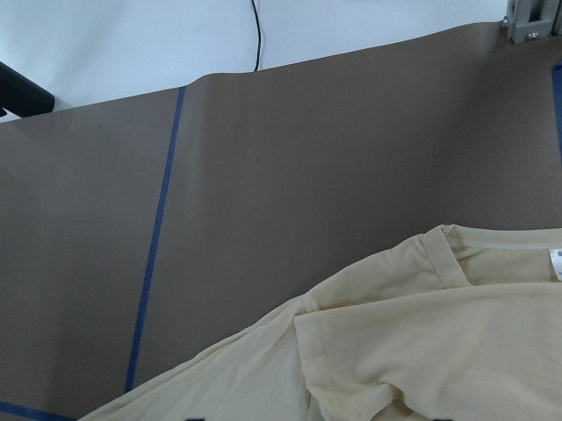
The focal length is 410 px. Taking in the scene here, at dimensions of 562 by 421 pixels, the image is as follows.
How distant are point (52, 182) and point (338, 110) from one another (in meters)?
0.407

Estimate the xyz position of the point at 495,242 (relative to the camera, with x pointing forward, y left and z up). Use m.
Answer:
(0.320, -0.168, -0.026)

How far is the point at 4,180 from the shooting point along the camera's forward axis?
606 millimetres

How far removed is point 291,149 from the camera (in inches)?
16.64

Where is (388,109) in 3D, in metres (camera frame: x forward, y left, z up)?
(0.392, -0.103, 0.097)

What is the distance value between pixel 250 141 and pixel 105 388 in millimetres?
301

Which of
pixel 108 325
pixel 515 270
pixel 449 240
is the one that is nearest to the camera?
pixel 515 270

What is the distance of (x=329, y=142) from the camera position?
0.407 meters

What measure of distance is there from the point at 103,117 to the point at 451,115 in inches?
17.65

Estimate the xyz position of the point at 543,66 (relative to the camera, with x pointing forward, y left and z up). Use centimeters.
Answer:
(34.7, -22.4, 12.3)

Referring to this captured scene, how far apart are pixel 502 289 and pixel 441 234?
0.060 metres

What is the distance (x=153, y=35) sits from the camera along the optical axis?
2.437ft

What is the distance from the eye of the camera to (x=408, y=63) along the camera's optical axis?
398mm

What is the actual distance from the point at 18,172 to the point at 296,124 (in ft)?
1.448

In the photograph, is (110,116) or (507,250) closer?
(507,250)

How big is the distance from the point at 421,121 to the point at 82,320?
1.379ft

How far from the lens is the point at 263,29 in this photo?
638mm

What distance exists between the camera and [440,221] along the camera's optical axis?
1.122 ft

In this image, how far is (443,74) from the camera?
380 mm

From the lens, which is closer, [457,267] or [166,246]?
[457,267]

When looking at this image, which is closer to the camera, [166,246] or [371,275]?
[371,275]

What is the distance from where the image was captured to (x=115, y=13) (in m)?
0.813

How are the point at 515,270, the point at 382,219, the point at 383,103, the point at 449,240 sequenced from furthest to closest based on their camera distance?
the point at 383,103, the point at 382,219, the point at 449,240, the point at 515,270
